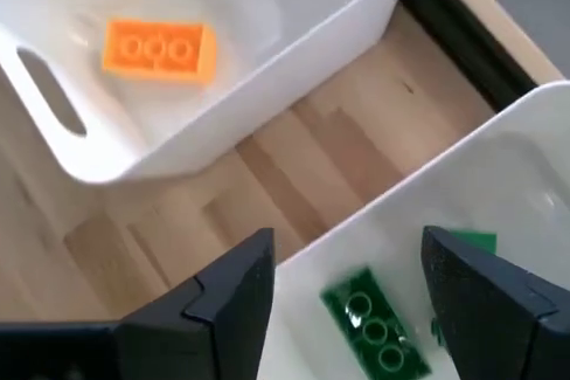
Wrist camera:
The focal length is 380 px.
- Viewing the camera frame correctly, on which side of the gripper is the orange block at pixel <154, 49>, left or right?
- left
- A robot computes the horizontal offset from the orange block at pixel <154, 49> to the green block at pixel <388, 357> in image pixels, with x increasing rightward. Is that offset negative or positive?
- positive
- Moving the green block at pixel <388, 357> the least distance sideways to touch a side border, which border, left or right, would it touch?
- right
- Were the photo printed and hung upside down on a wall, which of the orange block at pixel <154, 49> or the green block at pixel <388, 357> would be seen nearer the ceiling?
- the green block
